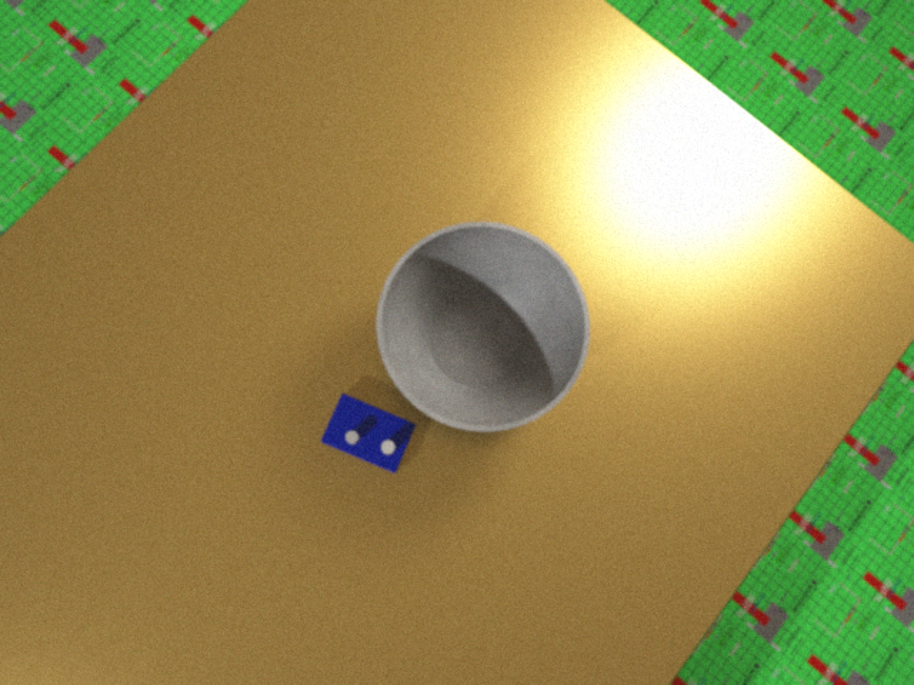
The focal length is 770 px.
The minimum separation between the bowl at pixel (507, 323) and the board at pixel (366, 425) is 3 centimetres.
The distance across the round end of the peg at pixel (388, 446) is 1 centimetre.
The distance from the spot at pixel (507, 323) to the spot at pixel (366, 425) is 16 centimetres.
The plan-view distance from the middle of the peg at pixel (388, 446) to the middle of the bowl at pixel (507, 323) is 12 centimetres.
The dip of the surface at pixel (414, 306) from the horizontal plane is 54 degrees.
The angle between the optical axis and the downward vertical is 12 degrees.
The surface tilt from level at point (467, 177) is 0 degrees.
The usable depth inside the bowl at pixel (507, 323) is 8 centimetres.
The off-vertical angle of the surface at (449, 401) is 35 degrees.
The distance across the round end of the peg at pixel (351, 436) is 1 centimetre.
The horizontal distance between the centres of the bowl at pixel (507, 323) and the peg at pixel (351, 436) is 14 centimetres.
